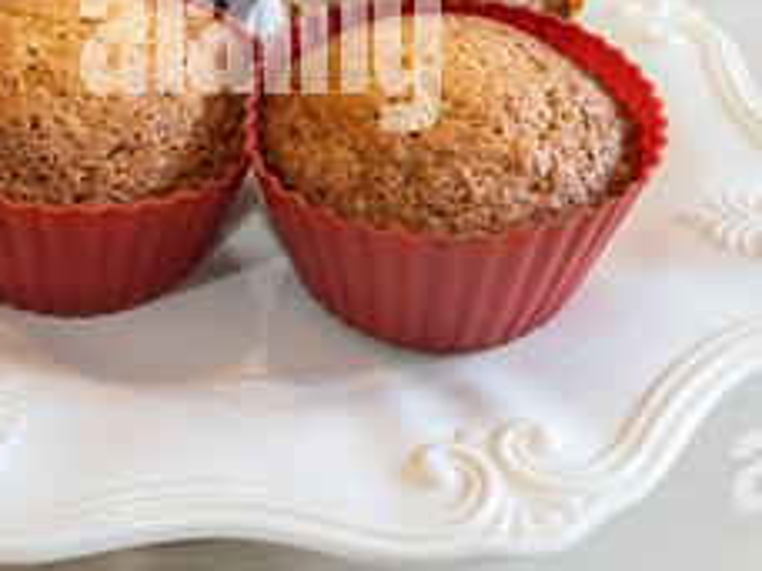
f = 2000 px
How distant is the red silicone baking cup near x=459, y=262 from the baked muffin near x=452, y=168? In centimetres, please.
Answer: Roughly 1.8 cm
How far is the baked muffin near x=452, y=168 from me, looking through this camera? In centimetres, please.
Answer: Roughly 34.8 cm
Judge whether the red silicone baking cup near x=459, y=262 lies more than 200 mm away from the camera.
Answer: Yes
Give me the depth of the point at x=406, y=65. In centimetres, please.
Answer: Roughly 36.6 cm
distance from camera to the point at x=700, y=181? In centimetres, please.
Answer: Roughly 38.7 cm
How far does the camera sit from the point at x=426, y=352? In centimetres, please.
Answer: Roughly 35.0 cm
